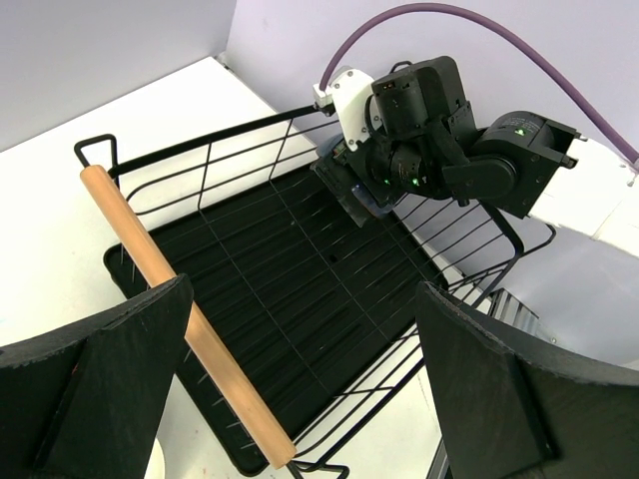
At what distance from the camera does point x=39, y=358 appear, in cm? Number only. Answer: 7.1
Estimate the distance between the camera and point x=458, y=148. In cm, please. Number only. Answer: 32.5
Could you estimate how far point x=611, y=48 is from the camera, in cm? Number only. Answer: 44.9
Let me know the depth of point x=298, y=272. In cm, please. Number only. Answer: 54.4
Need to know the nearer one: point x=404, y=360 or point x=603, y=374. Answer: point x=603, y=374
Camera-to-point x=81, y=299 range, in cm? Number only. Answer: 44.9
What's the length of the vector from point x=39, y=358 to point x=603, y=374, in cm? Number only. Answer: 9.8
